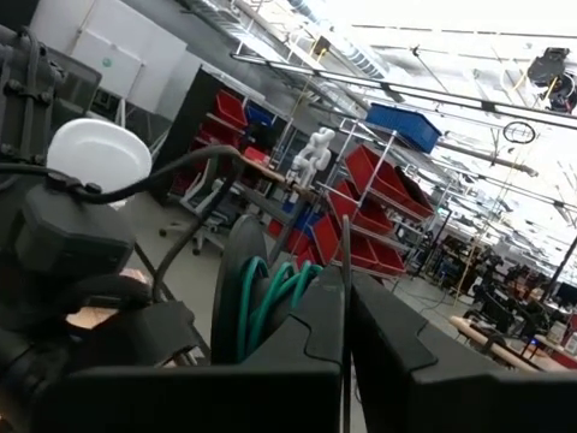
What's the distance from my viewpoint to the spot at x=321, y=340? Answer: 0.06 m
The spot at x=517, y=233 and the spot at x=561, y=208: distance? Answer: 0.58 m
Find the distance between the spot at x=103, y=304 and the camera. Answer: 0.73 m
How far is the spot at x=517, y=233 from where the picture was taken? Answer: 4.82 m
